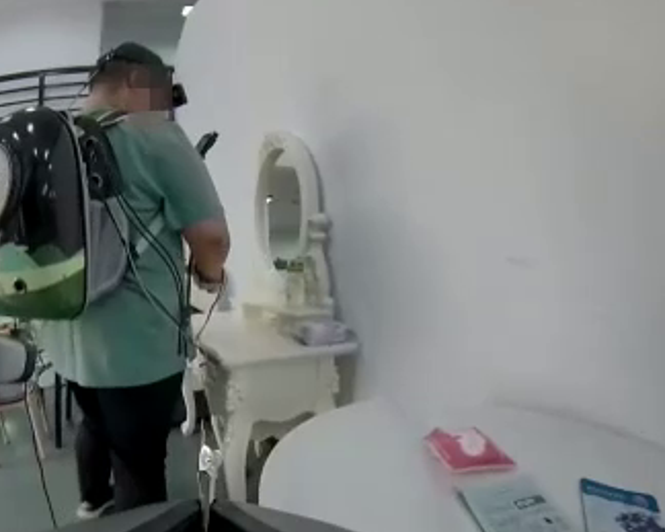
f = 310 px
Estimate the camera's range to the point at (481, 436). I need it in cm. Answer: The point at (481, 436) sits about 38.2 centimetres away.
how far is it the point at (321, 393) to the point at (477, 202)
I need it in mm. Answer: Close to 666 millimetres.
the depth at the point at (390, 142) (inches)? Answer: Estimated at 36.3 inches.
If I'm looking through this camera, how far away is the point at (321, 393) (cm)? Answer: That's 93.3 centimetres.
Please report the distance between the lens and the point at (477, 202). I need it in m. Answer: Somewhere near 0.722 metres.
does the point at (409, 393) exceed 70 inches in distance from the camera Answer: No
